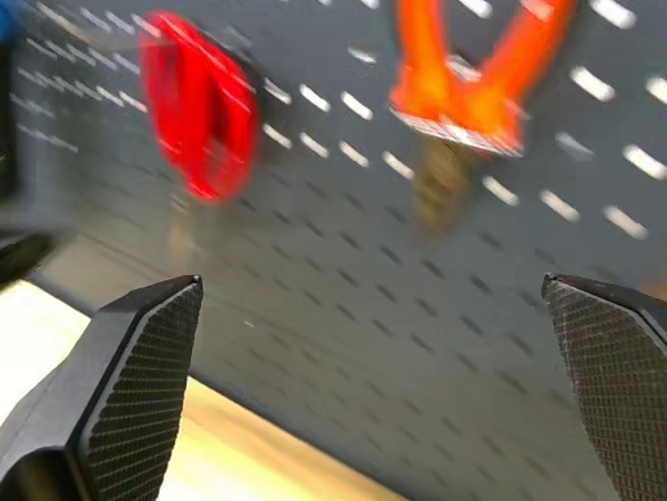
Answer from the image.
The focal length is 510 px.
Of point <11, 422> and point <271, 492>, the shallower in depth is point <11, 422>.
When point <589, 216> and point <369, 199> are compared by camera distance, the farther is point <369, 199>.
The depth at point <393, 270> is 0.257 m.
The camera is separated from point <546, 79> by 0.185 m.
The camera's distance to point <321, 186> comes out to 0.258 m.
The Euclidean distance from point <321, 186> to point <546, 79> measures 0.115 m.
